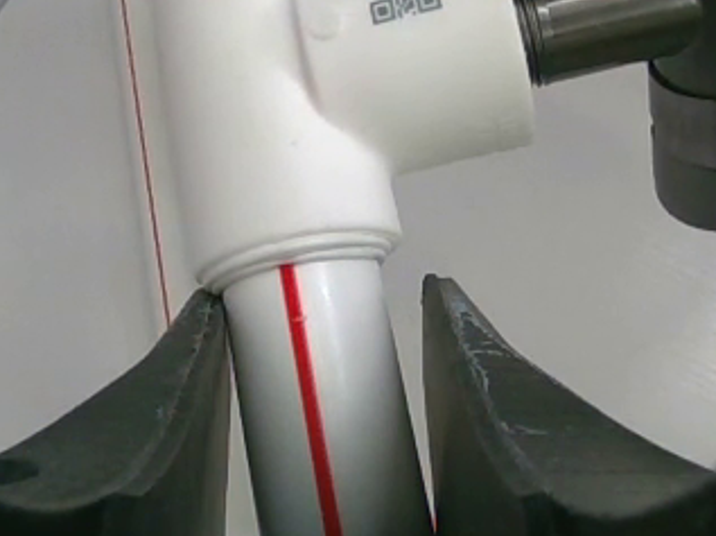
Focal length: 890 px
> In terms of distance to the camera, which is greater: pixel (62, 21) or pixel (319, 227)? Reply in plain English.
Depth comparison of pixel (62, 21) and pixel (319, 227): the farther is pixel (62, 21).
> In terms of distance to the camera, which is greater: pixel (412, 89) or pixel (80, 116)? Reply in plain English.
Depth comparison of pixel (412, 89) and pixel (80, 116): the farther is pixel (80, 116).
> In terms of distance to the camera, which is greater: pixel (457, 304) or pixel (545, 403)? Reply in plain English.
Depth comparison of pixel (457, 304) and pixel (545, 403): the farther is pixel (457, 304).
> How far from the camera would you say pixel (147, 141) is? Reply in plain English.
Pixel (147, 141) appears at a camera distance of 0.679 metres.
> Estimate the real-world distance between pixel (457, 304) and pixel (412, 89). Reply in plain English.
The segment joining pixel (457, 304) and pixel (412, 89) has a length of 0.038 metres.
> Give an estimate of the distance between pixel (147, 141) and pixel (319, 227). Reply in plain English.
The distance of pixel (147, 141) from pixel (319, 227) is about 0.571 metres.
